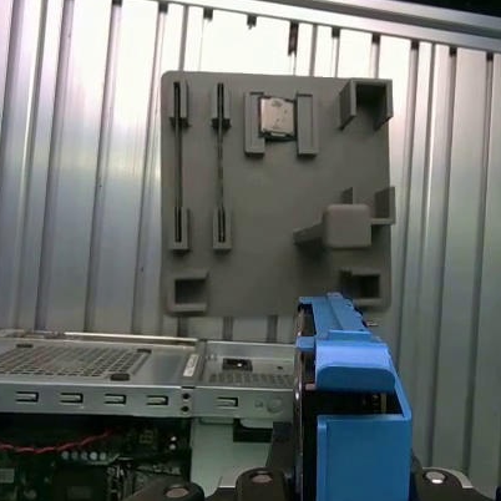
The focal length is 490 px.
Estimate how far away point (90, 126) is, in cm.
43.0
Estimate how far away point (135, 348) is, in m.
0.366
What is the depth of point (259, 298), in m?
0.442
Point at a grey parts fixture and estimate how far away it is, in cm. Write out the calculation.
Position in the image: (277, 186)
Edge pixels: (277, 319), (280, 74)
Apparent size = √((280 - 277)² + (319 - 74)²) = 245 px
True size ≈ 22.2 cm
Distance from the camera = focal length · true size / apparent size = 490 · 22.2 / 245 = 44.4 cm
